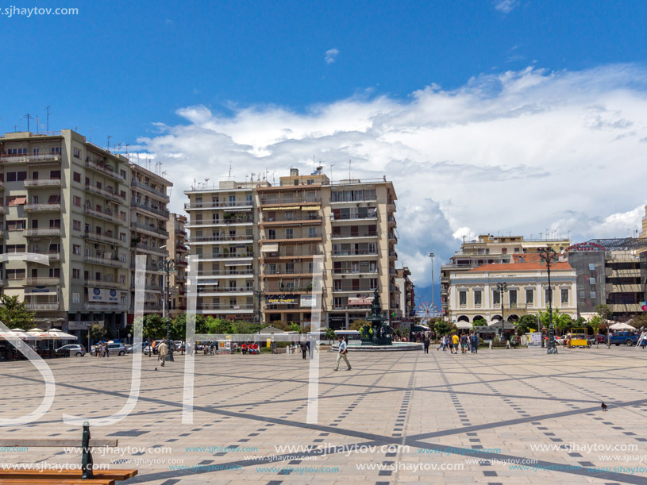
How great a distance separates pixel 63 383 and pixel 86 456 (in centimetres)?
1689

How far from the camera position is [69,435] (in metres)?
10.9

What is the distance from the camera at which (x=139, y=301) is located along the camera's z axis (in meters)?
59.2

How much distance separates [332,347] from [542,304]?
113 ft

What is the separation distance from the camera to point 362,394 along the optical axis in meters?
17.0

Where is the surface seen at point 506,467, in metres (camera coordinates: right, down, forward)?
(2.35, 2.88, 8.23)

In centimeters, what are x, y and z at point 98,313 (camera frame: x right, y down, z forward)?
(-2132, 678, 6105)

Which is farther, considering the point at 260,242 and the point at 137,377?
the point at 260,242

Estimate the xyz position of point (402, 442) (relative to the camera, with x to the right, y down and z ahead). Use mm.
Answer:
(1219, 3104, 9964)

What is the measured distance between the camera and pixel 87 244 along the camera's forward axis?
196ft

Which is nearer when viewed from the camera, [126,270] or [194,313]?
[194,313]

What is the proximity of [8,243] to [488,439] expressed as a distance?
183 ft

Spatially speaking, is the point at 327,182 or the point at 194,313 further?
the point at 327,182

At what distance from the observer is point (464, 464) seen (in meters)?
8.42

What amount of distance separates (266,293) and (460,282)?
22798 mm

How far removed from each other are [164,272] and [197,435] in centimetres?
3507

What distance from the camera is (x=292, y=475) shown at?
8.07 meters

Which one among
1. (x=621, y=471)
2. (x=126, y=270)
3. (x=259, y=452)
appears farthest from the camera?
(x=126, y=270)

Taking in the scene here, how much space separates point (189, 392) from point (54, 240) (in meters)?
43.5

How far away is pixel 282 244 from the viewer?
73956 mm

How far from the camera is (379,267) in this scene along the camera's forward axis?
238ft

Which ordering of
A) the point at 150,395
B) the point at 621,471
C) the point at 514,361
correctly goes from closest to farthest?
the point at 621,471, the point at 150,395, the point at 514,361

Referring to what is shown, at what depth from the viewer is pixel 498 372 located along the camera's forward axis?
24.4 metres
